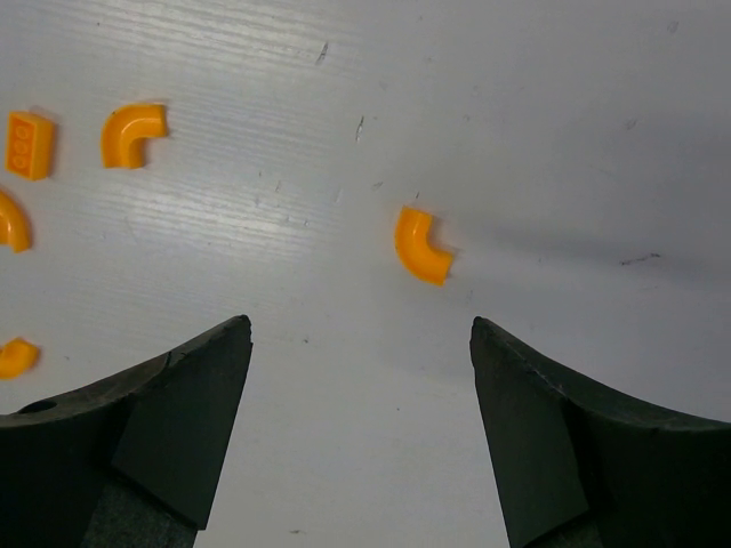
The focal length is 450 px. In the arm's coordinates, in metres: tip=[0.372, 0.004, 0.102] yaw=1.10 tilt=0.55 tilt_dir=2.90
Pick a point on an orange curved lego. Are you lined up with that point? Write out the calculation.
Orange curved lego: at (430, 263)
Spot straight below the gripper: (389, 250)
Error right in the image ≈ 0.021 m
Error up in the image ≈ -0.004 m
Image right, in the arm's axes = (cos(yaw), sin(yaw)) = (cos(1.10), sin(1.10)) = (0.454, 0.891)
Image up, in the arm's axes = (-sin(yaw), cos(yaw)) = (-0.891, 0.454)
Move = error right × image right + error up × image up = 0.021 × (0.454, 0.891) + (-0.004) × (-0.891, 0.454) = (0.013, 0.017) m
Goal = tip + move = (0.372, 0.004) + (0.013, 0.017) = (0.385, 0.021) m
Length of the move = √(0.013² + 0.017²) = 0.021 m
Lined up (within 0.02 m)? 0.021 ≥ 0.02, so no
